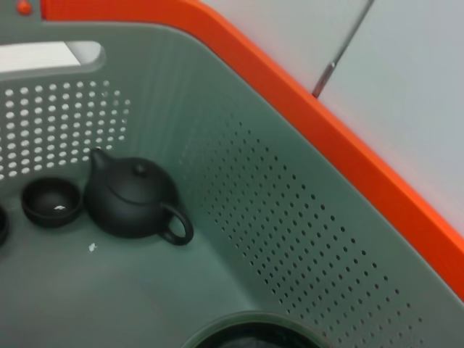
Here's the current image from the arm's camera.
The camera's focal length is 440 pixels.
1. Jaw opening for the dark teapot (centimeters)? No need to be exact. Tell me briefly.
Around 8 centimeters, I'd say.
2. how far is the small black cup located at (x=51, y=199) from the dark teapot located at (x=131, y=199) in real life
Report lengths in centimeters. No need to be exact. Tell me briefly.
Somewhere around 7 centimeters.
